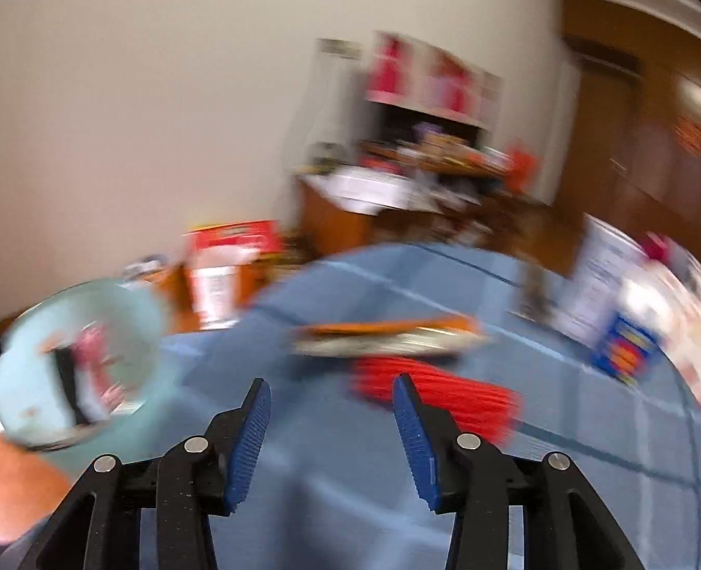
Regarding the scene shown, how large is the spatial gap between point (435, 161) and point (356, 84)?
543 mm

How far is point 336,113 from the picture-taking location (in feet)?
4.464

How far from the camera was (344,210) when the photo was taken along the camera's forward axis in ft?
3.990

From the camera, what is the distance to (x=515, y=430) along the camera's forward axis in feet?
0.649

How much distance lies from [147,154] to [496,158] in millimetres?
1687

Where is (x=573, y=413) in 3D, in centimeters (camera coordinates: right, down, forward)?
(19.6, 10.6, 21.1)

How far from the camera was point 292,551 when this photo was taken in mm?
115

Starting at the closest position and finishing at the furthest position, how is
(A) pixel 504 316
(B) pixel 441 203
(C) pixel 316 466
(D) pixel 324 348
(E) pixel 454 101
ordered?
1. (C) pixel 316 466
2. (D) pixel 324 348
3. (A) pixel 504 316
4. (B) pixel 441 203
5. (E) pixel 454 101

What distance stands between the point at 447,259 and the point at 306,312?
203 millimetres

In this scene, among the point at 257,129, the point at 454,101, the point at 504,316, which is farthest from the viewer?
the point at 454,101

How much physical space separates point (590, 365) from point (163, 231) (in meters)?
1.412

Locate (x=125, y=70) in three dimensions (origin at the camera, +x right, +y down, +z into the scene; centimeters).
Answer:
(-78.2, -79.6, 73.9)

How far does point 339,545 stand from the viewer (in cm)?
12.4

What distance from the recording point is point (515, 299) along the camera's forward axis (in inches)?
13.48

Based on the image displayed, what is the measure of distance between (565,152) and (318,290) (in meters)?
4.043

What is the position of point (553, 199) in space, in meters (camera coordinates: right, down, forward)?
(2.496, -1.070, 3.261)

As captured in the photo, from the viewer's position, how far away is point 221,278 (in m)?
0.967

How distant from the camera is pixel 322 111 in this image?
131.6 centimetres

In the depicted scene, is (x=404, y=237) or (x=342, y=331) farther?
(x=404, y=237)

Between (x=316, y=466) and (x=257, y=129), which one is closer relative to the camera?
(x=316, y=466)

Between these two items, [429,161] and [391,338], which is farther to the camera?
[429,161]

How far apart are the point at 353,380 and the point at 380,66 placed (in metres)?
1.349

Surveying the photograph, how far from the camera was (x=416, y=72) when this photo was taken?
1241 millimetres
